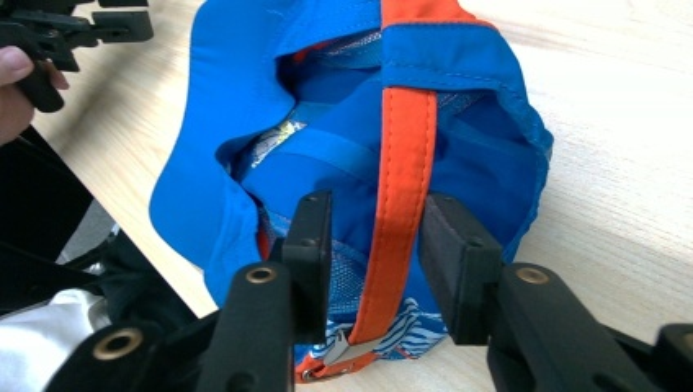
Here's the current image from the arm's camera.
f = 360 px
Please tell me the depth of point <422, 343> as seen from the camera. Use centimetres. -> The camera is 14 cm from point <422, 343>.
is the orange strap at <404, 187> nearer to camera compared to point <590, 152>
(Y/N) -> Y
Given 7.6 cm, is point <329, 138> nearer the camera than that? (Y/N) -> N
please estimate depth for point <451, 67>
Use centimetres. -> Around 9 cm.
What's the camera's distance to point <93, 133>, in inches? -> 14 in from the camera.
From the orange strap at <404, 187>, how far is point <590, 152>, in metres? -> Looks like 0.10 m.
